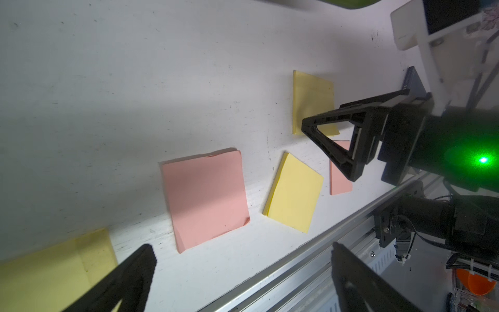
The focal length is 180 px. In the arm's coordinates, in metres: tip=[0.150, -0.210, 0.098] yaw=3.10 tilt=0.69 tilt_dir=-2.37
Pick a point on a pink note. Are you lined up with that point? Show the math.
Pink note: pixel (206, 198)
Spot straight below the gripper: (203, 210)
Offset right in the image ≈ 0.003 m
Offset up in the image ≈ 0.010 m
Image right, in the arm's axes = (cos(yaw), sin(yaw)) = (cos(3.10), sin(3.10)) = (-0.999, 0.042)
Image up, in the arm's axes = (-sin(yaw), cos(yaw)) = (-0.042, -0.999)
Move = offset right × image right + offset up × image up = 0.003 × (-0.999, 0.042) + 0.010 × (-0.042, -0.999) = (-0.003, -0.010) m
New position = tip + move = (0.150, -0.210) + (-0.003, -0.010) = (0.147, -0.220) m
Length of the move = √((-0.003)² + (-0.010)²) = 0.010 m
Lined up (within 0.02 m)? 0.010 < 0.02, so yes
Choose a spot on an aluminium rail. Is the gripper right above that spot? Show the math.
Aluminium rail: pixel (310, 257)
Spot straight below the gripper: (203, 210)
Offset right in the image ≈ 0.153 m
Offset up in the image ≈ -0.085 m
Image right, in the arm's axes = (cos(yaw), sin(yaw)) = (cos(3.10), sin(3.10)) = (-0.999, 0.042)
Image up, in the arm's axes = (-sin(yaw), cos(yaw)) = (-0.042, -0.999)
Move = offset right × image right + offset up × image up = 0.153 × (-0.999, 0.042) + (-0.085) × (-0.042, -0.999) = (-0.149, 0.091) m
New position = tip + move = (0.150, -0.210) + (-0.149, 0.091) = (0.001, -0.119) m
Length of the move = √((-0.149)² + 0.091²) = 0.175 m
Lined up (within 0.02 m)? 0.175 ≥ 0.02, so no
